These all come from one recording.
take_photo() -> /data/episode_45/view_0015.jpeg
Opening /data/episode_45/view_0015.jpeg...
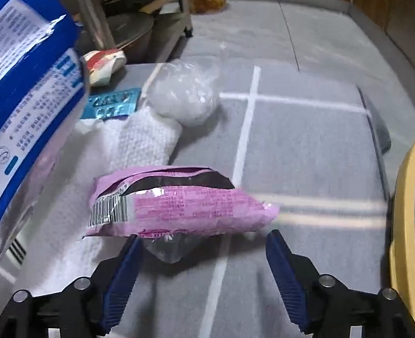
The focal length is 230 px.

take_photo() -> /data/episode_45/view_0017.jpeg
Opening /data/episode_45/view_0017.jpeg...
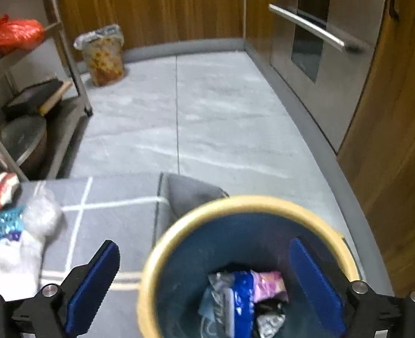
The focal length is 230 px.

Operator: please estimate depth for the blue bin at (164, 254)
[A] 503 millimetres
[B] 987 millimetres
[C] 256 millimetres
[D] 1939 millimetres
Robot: C
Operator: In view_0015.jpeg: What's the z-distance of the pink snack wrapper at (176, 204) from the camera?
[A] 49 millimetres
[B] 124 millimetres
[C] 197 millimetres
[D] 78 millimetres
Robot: B
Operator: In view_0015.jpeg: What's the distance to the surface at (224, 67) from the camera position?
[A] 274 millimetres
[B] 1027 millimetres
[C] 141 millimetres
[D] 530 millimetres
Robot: A
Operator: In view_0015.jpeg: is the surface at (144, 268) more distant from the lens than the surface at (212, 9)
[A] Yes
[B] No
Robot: B
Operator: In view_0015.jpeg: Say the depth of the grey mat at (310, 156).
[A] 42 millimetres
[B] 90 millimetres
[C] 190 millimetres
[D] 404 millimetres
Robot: C
